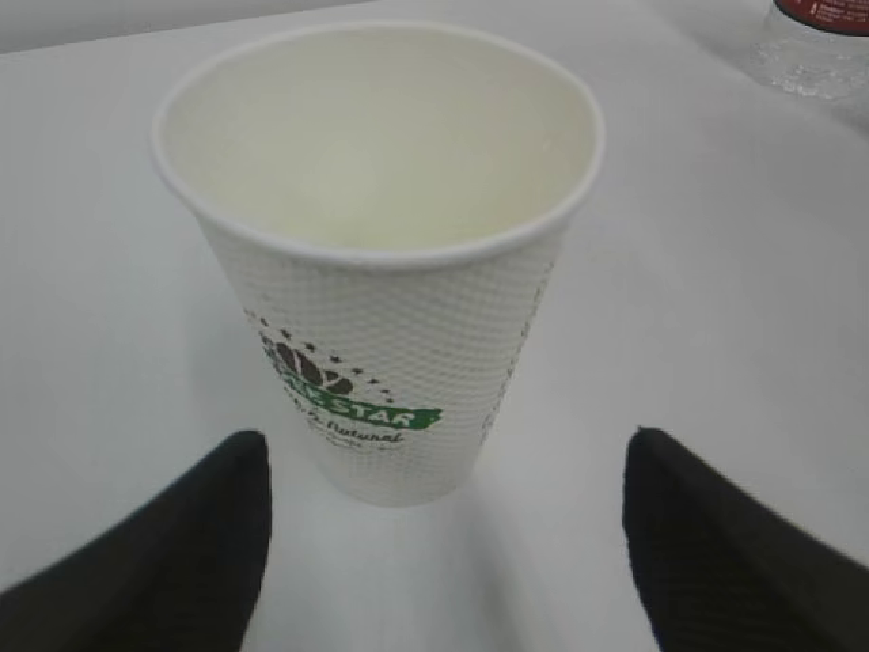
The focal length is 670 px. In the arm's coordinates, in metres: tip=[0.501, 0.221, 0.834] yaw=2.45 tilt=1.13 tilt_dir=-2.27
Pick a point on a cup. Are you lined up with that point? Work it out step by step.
Cup: pixel (379, 257)
Where the gripper would land if lowered vertically: (437, 634)
Offset right in the picture ≈ -0.012 m
Offset up in the picture ≈ 0.021 m
Picture right, in the arm's axes = (cos(yaw), sin(yaw)) = (cos(2.45), sin(2.45)) = (-0.770, 0.638)
Picture up, in the arm's axes = (-sin(yaw), cos(yaw)) = (-0.638, -0.770)
Move = offset right × picture right + offset up × picture up = -0.012 × (-0.770, 0.638) + 0.021 × (-0.638, -0.770) = (-0.004, -0.024) m
New position = tip + move = (0.501, 0.221) + (-0.004, -0.024) = (0.497, 0.197) m
Distance to move = √((-0.004)² + (-0.024)²) = 0.024 m
Lined up (within 0.02 m)? 0.024 ≥ 0.02, so no
